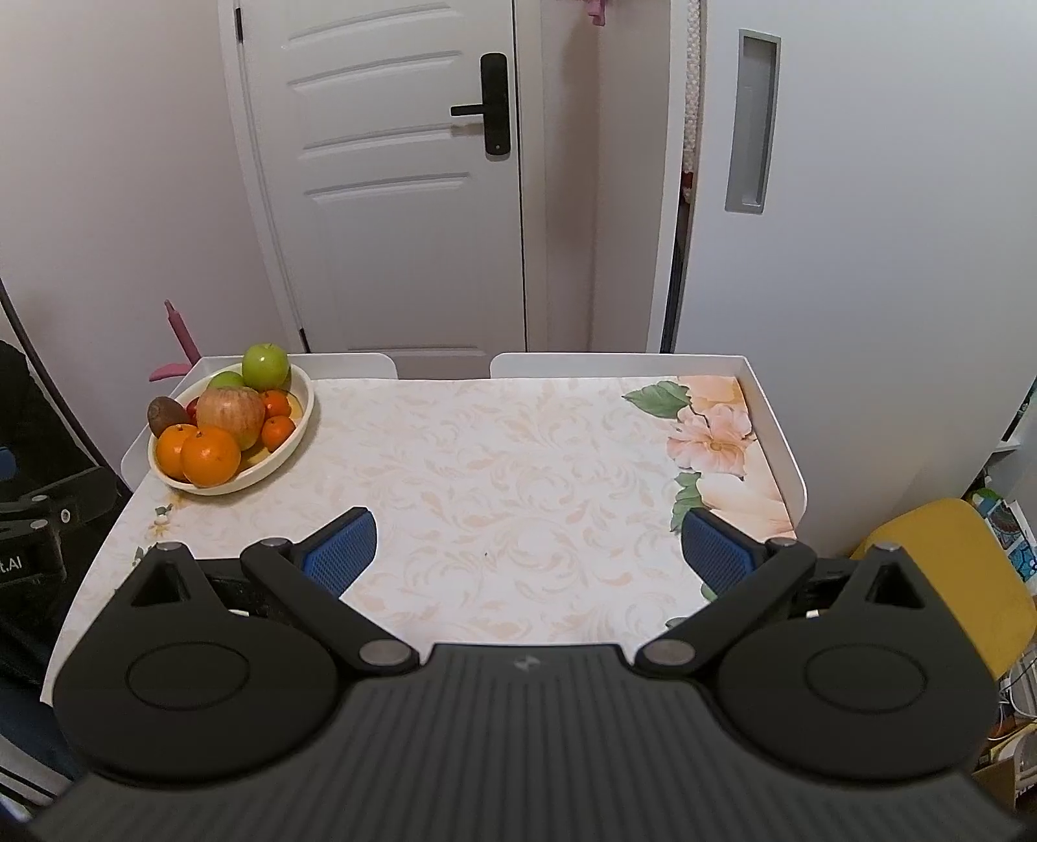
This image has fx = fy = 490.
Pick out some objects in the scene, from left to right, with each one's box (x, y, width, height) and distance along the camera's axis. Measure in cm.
white fruit bowl: [148, 364, 167, 132]; 49.4 cm
orange fruit: [155, 424, 42, 57]; 37.7 cm
orange fruit: [181, 426, 60, 62]; 35.1 cm
green apple: [206, 370, 39, 19]; 45.9 cm
white door: [240, 0, 285, 378]; 130.9 cm
green apple: [242, 343, 48, 48]; 46.3 cm
orange fruit: [261, 416, 35, 37]; 42.6 cm
orange fruit: [261, 389, 31, 30]; 46.3 cm
black door handle: [450, 53, 61, 103]; 105.9 cm

